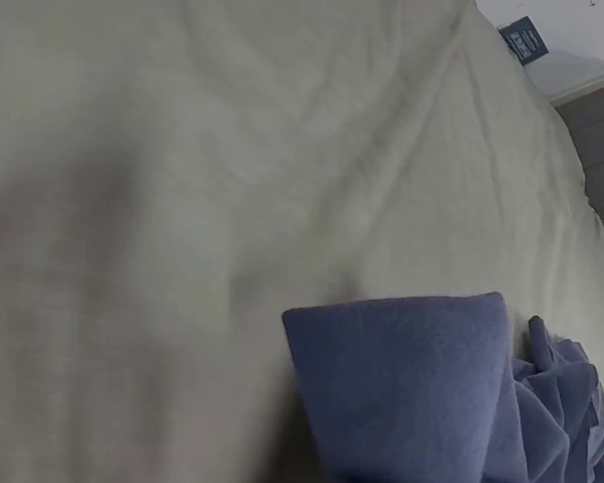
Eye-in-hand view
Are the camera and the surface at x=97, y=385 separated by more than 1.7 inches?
yes
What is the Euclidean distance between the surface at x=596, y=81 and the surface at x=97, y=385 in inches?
approximately 59.5 inches
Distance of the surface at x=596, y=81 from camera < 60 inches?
yes
